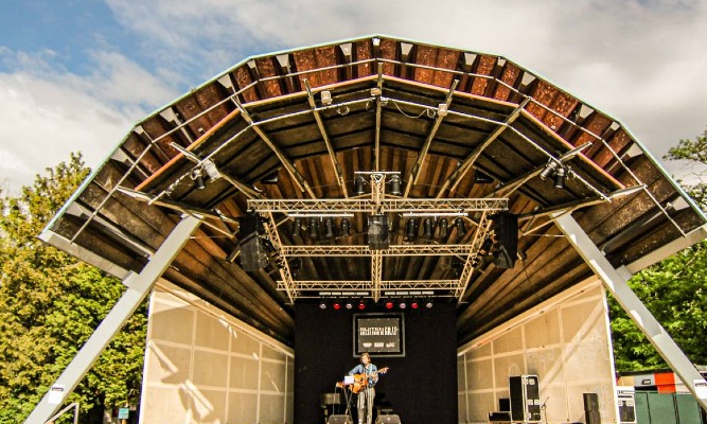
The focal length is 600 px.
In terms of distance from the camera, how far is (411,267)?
1732 cm

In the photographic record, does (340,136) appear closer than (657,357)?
Yes

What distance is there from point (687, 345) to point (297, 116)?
20995 mm

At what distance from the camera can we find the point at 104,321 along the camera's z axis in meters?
10.4

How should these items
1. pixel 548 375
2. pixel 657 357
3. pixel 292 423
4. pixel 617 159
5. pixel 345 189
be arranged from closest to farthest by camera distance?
pixel 617 159 < pixel 345 189 < pixel 548 375 < pixel 292 423 < pixel 657 357

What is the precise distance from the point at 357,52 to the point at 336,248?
17.2ft

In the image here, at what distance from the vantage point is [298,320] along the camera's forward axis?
58.7ft

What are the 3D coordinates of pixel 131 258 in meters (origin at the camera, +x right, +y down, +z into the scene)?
(-4.29, 0.91, 11.71)

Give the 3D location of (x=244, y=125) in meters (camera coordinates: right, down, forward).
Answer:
(-1.86, -1.46, 10.44)

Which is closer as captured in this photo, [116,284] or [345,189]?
[345,189]

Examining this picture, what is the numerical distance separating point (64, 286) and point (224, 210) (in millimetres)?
11074

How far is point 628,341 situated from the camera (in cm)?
2732

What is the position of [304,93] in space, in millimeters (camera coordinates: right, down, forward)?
(-792, -1928, 10060)

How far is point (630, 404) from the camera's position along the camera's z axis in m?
15.6

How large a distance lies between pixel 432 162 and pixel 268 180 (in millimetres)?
3382

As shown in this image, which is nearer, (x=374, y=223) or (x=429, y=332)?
(x=374, y=223)

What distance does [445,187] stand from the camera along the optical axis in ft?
41.2

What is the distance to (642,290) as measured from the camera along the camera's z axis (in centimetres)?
2593

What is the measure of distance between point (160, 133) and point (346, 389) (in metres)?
8.34

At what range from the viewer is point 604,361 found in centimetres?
1265

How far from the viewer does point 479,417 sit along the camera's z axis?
19.4m

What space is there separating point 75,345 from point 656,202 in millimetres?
18338

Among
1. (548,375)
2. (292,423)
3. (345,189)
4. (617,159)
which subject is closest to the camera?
(617,159)
